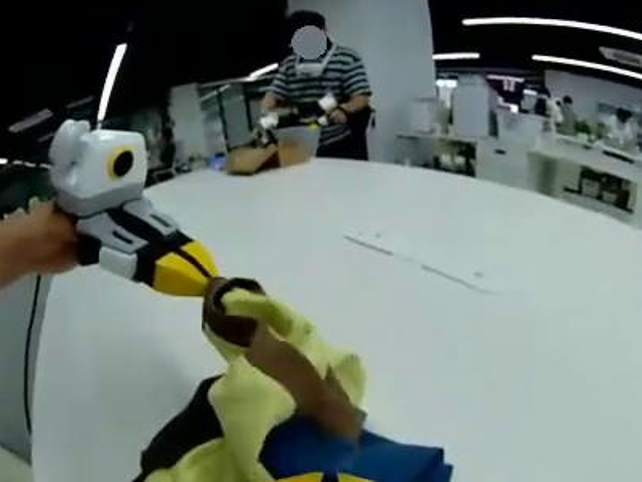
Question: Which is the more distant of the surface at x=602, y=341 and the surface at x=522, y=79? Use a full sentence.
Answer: As for the surface at x=602, y=341 and the surface at x=522, y=79, the farther away is the surface at x=522, y=79.

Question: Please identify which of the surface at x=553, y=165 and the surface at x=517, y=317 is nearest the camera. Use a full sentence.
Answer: Comparing the surface at x=553, y=165 and the surface at x=517, y=317, the smaller distance from the camera belongs to the surface at x=517, y=317.

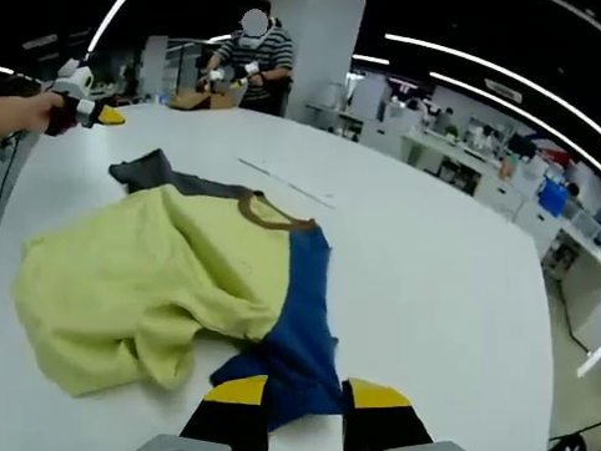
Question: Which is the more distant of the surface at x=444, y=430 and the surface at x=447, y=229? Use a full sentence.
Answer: As for the surface at x=444, y=430 and the surface at x=447, y=229, the farther away is the surface at x=447, y=229.

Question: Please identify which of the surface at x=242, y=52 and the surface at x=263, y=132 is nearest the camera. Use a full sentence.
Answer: Comparing the surface at x=242, y=52 and the surface at x=263, y=132, the smaller distance from the camera belongs to the surface at x=263, y=132.

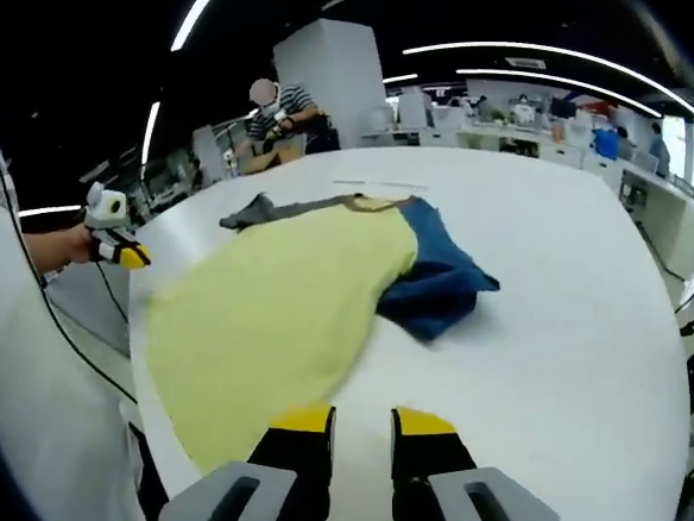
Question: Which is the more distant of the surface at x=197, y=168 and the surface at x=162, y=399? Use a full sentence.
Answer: As for the surface at x=197, y=168 and the surface at x=162, y=399, the farther away is the surface at x=197, y=168.

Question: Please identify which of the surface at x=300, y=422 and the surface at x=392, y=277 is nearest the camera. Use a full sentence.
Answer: Comparing the surface at x=300, y=422 and the surface at x=392, y=277, the smaller distance from the camera belongs to the surface at x=300, y=422.

